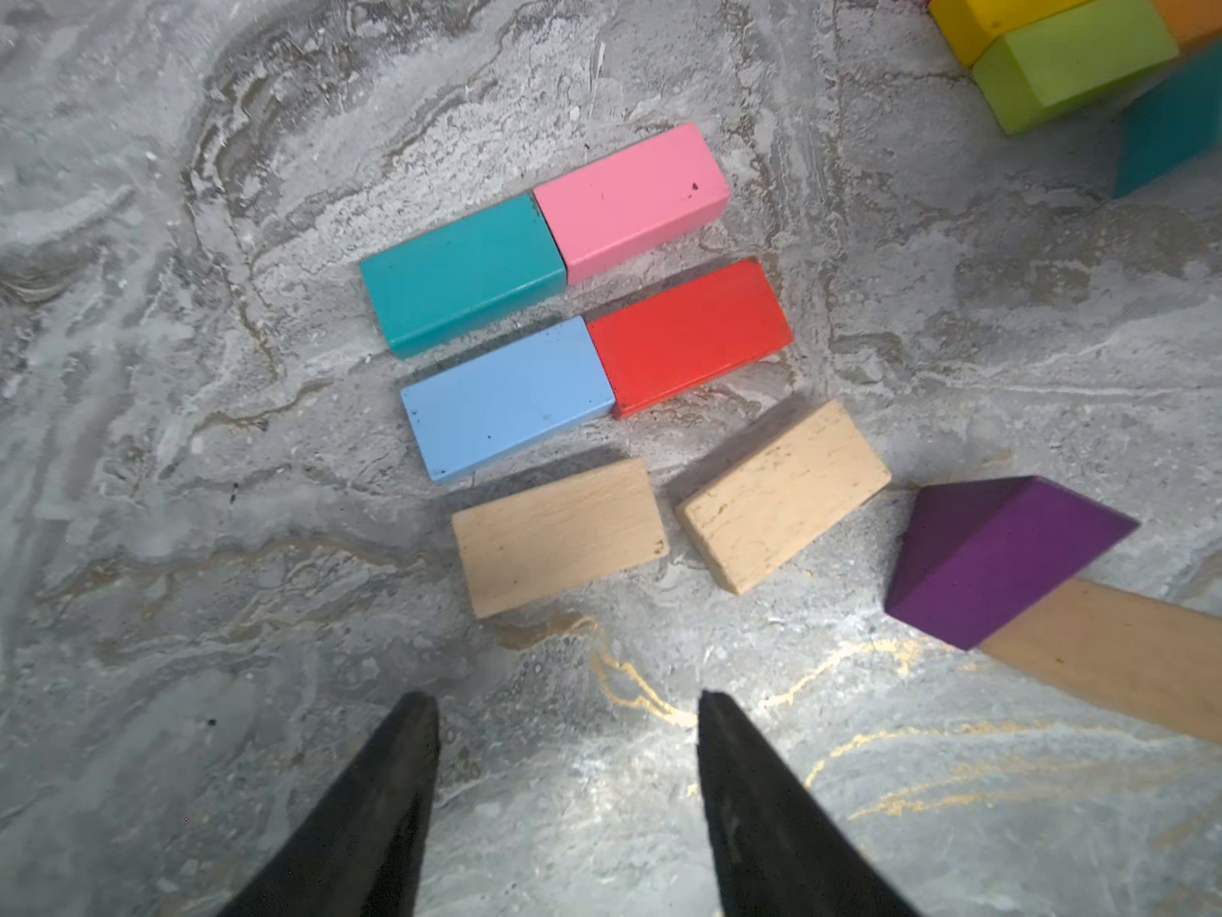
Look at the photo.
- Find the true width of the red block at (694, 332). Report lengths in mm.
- approximately 29 millimeters
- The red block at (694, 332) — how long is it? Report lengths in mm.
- approximately 59 millimeters
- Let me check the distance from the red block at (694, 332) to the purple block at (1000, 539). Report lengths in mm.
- approximately 99 millimeters
